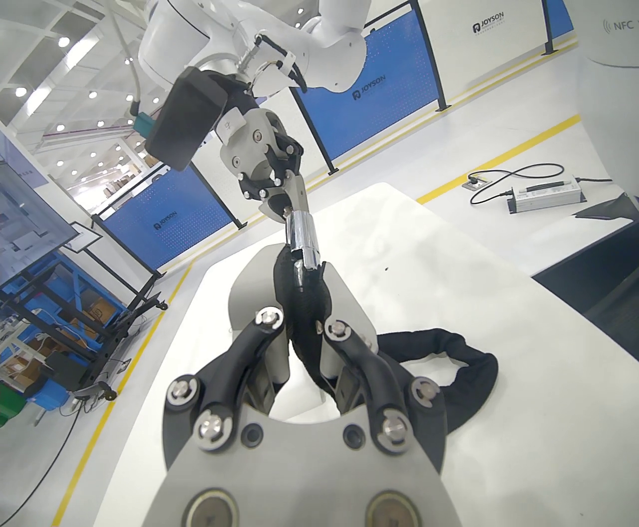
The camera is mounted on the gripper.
What's the depth of the shiny metal cylinder seen at (302, 239) in this frame? No need to be exact.
Answer: The camera is 13 cm from the shiny metal cylinder seen at (302, 239).
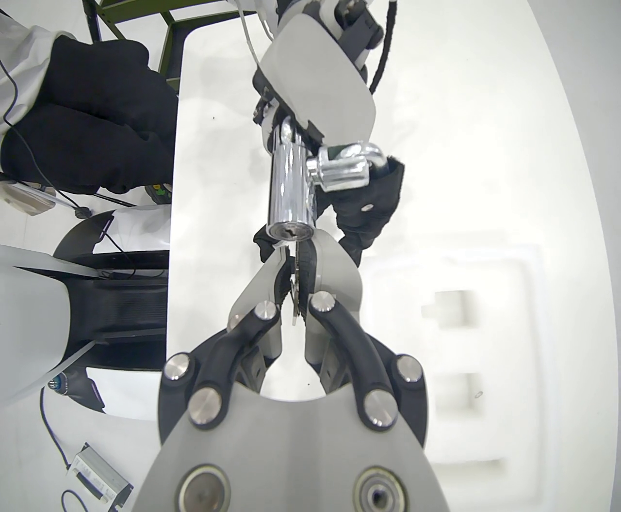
What's the depth of the spot at (520, 399) in this frame? No need to be exact.
Answer: The camera is 22 cm from the spot at (520, 399).
